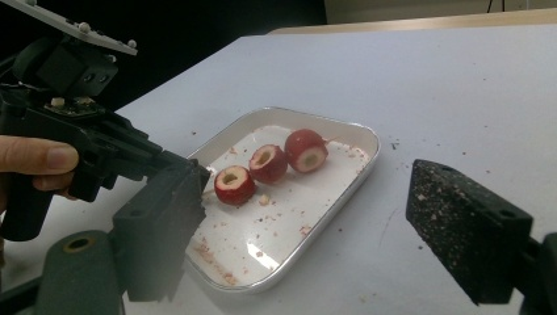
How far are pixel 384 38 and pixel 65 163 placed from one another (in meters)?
0.378

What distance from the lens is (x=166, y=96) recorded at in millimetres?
476

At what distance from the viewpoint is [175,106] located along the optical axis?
0.426m

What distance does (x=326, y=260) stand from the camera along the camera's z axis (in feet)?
0.526

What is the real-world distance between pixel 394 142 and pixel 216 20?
3.466ft

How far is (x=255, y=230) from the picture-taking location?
189 mm

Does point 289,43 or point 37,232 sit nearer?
point 37,232

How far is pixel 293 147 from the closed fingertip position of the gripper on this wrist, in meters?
0.088

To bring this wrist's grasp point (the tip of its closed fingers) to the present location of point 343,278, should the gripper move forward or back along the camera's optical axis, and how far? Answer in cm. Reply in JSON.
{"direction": "forward", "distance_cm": 3.7}

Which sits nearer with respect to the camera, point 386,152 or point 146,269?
point 146,269

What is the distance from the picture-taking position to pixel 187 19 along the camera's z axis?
1.030 metres

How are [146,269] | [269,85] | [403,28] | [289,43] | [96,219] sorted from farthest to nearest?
[289,43] > [403,28] > [269,85] > [96,219] > [146,269]

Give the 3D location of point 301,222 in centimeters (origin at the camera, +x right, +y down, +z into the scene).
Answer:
(1.5, 4.2, 18.2)

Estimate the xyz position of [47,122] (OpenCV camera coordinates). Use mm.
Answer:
(-139, -21, 171)

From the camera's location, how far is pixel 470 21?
0.387m

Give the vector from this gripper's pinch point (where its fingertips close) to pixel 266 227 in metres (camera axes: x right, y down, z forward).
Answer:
(-0.017, 0.040, 0.076)

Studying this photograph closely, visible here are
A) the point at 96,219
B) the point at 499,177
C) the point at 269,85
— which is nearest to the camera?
the point at 499,177

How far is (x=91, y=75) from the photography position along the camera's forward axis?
0.612ft

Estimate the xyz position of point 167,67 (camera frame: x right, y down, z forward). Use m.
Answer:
(-0.403, -0.326, 1.037)

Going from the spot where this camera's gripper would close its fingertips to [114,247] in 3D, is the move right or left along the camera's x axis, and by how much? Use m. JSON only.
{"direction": "left", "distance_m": 0.046}

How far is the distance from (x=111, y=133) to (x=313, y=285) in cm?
17.8

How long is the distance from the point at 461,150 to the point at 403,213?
0.066 metres

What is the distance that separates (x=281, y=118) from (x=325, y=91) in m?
0.072

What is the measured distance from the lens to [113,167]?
0.186 metres

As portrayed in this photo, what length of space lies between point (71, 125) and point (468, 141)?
260 mm

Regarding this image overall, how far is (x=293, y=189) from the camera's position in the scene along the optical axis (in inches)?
8.16

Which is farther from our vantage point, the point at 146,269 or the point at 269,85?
the point at 269,85
